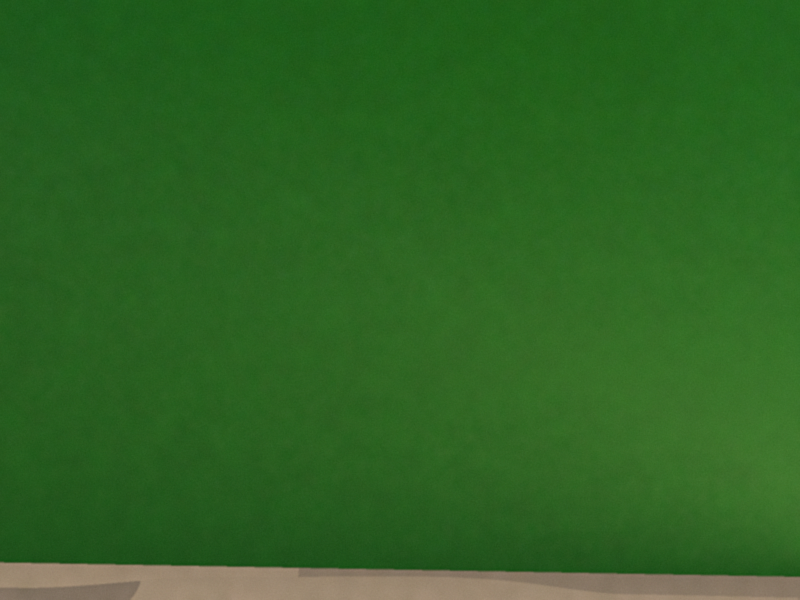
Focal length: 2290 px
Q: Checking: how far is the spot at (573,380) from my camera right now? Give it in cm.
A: 45.3
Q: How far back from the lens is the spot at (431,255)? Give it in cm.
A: 44.6
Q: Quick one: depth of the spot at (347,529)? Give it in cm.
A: 46.2
